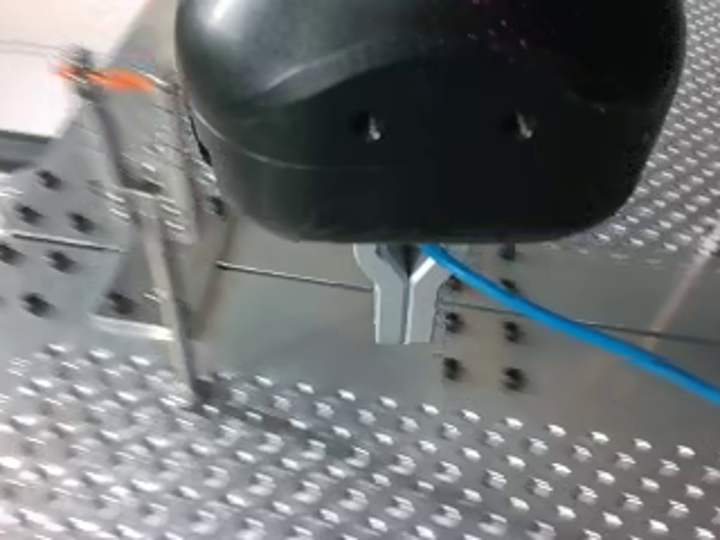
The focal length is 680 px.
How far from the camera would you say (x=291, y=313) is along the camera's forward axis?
1.161 ft

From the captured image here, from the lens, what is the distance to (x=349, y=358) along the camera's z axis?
0.338 m

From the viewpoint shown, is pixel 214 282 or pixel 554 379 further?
pixel 214 282

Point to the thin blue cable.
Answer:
(597, 338)

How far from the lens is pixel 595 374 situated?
34.4cm

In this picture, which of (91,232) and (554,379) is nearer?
(554,379)

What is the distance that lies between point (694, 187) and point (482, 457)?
26.1 cm

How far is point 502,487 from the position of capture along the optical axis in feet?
0.979

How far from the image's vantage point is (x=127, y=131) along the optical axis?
445 mm

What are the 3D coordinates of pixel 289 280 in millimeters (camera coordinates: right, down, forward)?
(-38, 6, 370)

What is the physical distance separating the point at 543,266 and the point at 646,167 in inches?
5.19

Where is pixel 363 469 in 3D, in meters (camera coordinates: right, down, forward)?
(0.001, 0.088, 0.298)

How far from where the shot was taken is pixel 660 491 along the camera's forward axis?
0.303m

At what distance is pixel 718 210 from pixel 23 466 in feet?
1.376

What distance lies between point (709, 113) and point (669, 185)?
0.105 meters

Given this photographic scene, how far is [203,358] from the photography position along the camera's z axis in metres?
0.330

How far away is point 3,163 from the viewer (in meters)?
0.468
